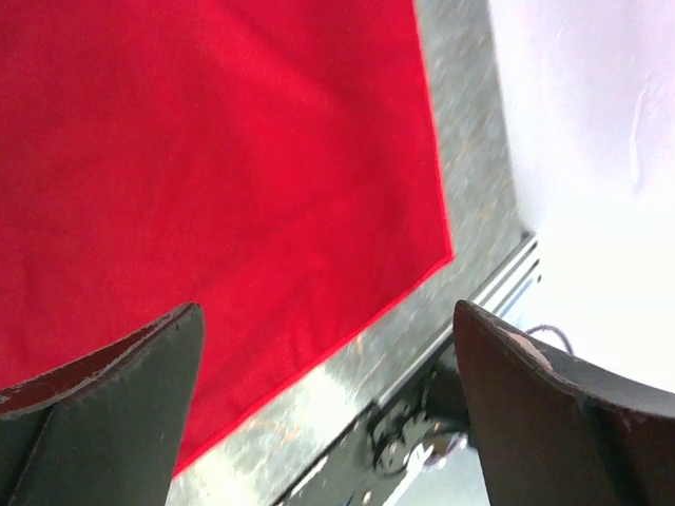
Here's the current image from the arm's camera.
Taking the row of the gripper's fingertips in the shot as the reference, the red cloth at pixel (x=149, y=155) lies above it.
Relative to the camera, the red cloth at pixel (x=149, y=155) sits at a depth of 28cm.
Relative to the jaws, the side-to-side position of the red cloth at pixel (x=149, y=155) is 11cm left.
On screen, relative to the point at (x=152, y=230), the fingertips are lower.
